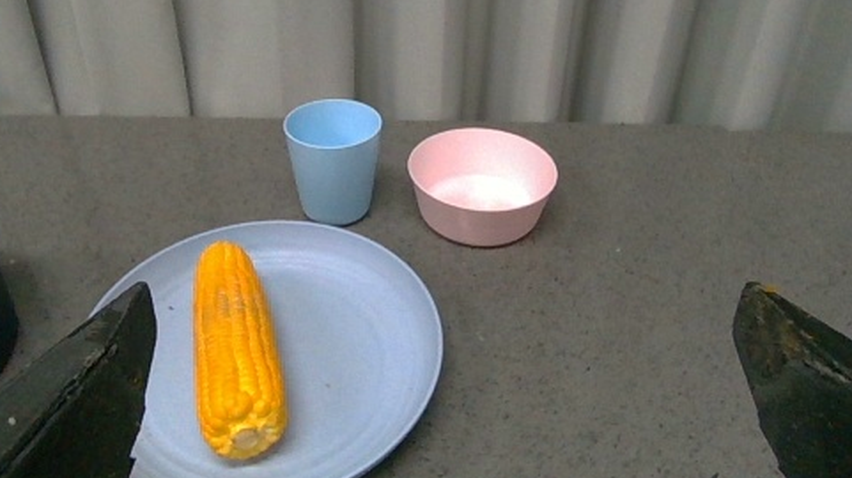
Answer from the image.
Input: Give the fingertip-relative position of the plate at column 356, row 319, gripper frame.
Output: 0.019 metres to the left, 0.272 metres down, 0.277 metres forward
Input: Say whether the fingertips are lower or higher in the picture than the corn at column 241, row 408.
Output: higher
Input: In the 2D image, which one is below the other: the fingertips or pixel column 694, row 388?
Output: pixel column 694, row 388
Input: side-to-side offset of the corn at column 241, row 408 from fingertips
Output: 0.076 metres to the left
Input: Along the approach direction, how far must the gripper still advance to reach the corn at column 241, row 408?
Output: 0.172 metres
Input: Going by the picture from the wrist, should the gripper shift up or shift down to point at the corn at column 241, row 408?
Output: down
